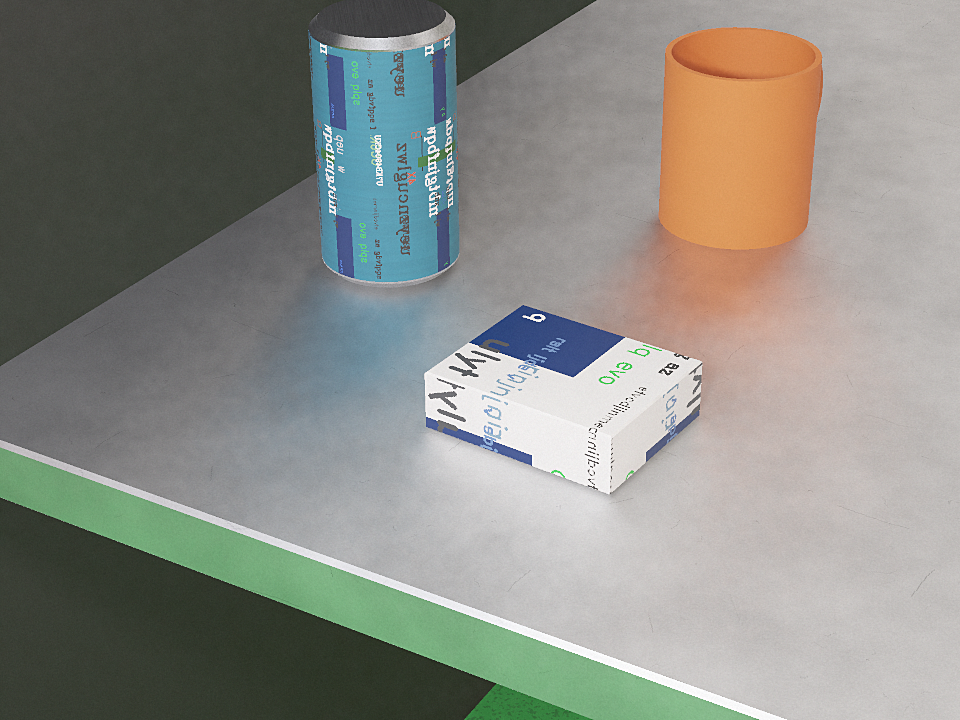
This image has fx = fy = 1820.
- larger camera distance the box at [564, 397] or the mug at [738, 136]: The mug.
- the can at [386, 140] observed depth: 0.81m.
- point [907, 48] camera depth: 1.12m.
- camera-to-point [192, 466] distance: 0.72m.
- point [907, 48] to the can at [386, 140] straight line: 0.45m.
